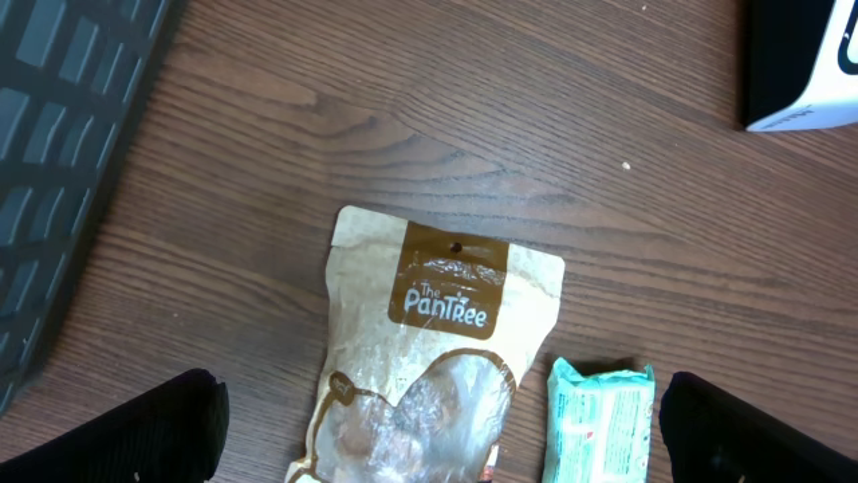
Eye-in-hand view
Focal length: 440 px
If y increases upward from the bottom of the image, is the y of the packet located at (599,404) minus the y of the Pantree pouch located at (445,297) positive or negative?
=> Negative.
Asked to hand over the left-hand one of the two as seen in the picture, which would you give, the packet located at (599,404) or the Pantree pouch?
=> The Pantree pouch.
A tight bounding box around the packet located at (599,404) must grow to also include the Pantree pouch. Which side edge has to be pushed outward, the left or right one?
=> Left.
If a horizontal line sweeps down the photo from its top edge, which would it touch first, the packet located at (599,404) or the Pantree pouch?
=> The Pantree pouch.
